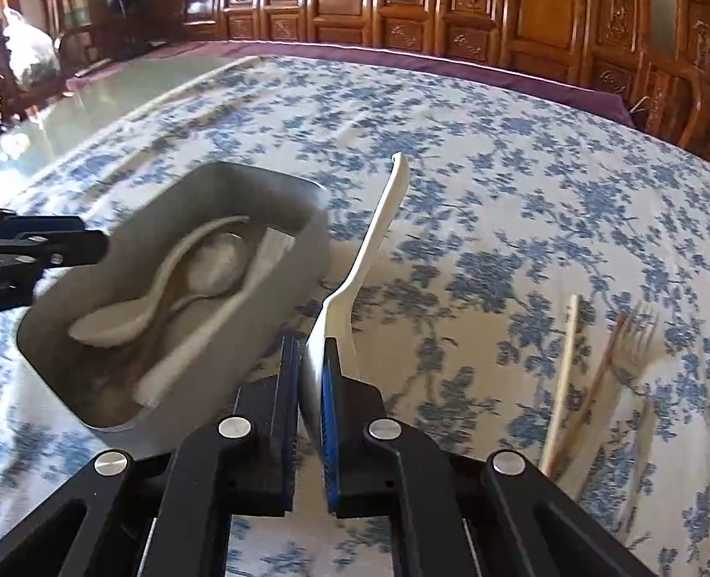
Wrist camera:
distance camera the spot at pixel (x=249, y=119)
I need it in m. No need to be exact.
About 0.47 m
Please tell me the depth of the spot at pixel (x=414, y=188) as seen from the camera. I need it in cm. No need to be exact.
About 36 cm
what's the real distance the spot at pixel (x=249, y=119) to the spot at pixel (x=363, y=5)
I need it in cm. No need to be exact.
About 100 cm
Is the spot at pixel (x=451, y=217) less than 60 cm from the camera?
Yes
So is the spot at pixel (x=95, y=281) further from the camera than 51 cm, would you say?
No
